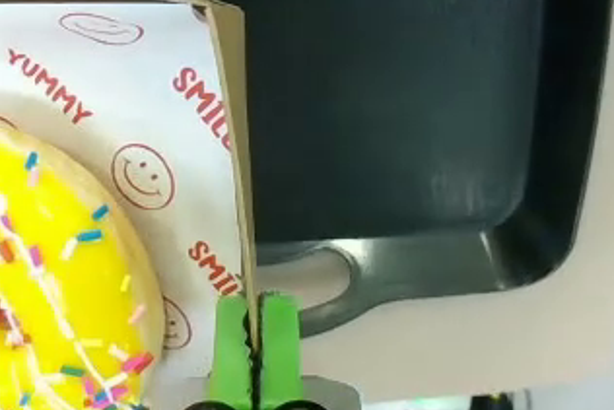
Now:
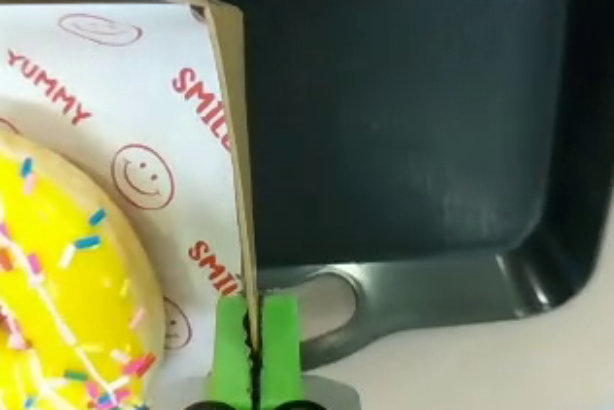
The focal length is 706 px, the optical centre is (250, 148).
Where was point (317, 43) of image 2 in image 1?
[313, 37]
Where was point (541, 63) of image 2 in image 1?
[521, 54]
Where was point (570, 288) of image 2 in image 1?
[550, 263]
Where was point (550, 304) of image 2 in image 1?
[532, 277]
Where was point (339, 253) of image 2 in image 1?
[333, 230]
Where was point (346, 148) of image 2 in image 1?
[341, 132]
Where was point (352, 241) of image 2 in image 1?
[345, 220]
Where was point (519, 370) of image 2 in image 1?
[505, 339]
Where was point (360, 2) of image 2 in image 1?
[353, 0]
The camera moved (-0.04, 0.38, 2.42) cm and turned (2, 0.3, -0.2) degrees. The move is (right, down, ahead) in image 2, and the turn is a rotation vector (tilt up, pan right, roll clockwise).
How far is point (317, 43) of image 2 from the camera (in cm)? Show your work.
Same point in image 1: (313, 37)
Lens distortion: small
Without the rotation = (313, 37) rotated by (-2, -0.3, 0.2) degrees = (309, 62)
Shift in y = 62 − 43 = 19 px
Pixels from centre = 62 − 148 = -86 px
Depth = (focal length × move down − pixels from centre × move ahead) / shift = (706 × 0.38 − (-86) × 2.42) / 19 = (268.28 − (-208.12)) / 19 = 476.4 / 19 = 25.1 cm
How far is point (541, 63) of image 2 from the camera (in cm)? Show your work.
Same point in image 1: (521, 54)
Lens distortion: too large to triangulate
Estimated depth ≈ 25.2 cm
